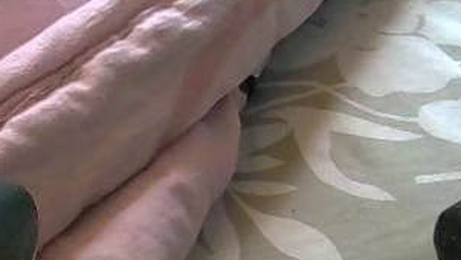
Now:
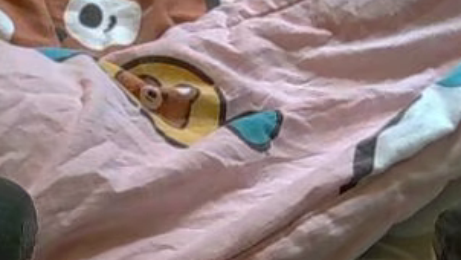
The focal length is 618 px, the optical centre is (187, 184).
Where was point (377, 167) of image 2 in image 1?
out of view
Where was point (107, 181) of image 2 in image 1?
out of view
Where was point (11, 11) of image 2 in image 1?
out of view
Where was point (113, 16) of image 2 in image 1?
out of view
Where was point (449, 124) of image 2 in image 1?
out of view
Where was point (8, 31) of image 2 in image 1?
out of view
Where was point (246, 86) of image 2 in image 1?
out of view
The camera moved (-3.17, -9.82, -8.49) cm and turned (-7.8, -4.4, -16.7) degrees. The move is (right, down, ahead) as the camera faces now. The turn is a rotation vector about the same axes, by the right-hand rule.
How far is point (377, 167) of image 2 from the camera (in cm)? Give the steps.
Same point in image 1: out of view, so can't triangulate
Depth by eye ≈ 29.2 cm
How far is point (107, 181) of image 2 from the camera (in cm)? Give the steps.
Same point in image 1: out of view, so can't triangulate
Depth by eye ≈ 26.2 cm
